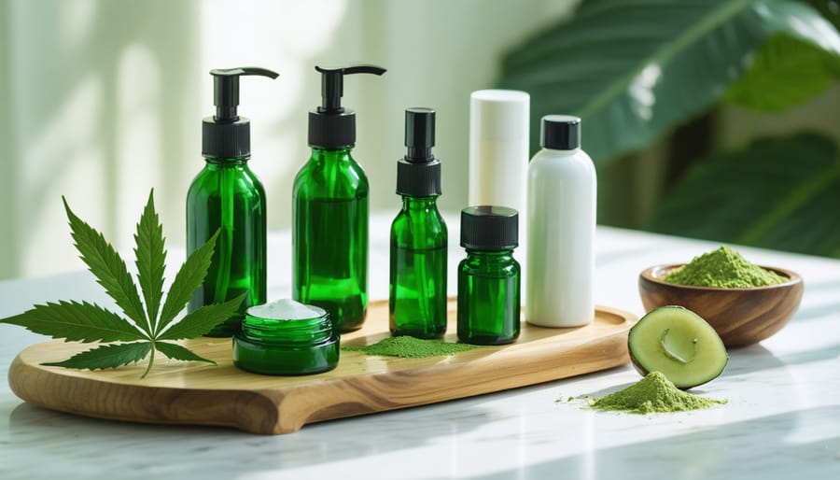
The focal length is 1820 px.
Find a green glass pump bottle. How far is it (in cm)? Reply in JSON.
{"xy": [228, 205], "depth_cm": 109.2}
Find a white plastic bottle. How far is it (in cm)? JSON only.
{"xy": [561, 227], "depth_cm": 113.0}
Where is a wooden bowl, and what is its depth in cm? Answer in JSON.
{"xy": [728, 304], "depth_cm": 113.8}
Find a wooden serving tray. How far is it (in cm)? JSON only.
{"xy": [321, 388], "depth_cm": 100.8}
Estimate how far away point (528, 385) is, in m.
1.089
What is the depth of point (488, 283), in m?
1.082
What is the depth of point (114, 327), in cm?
103.0
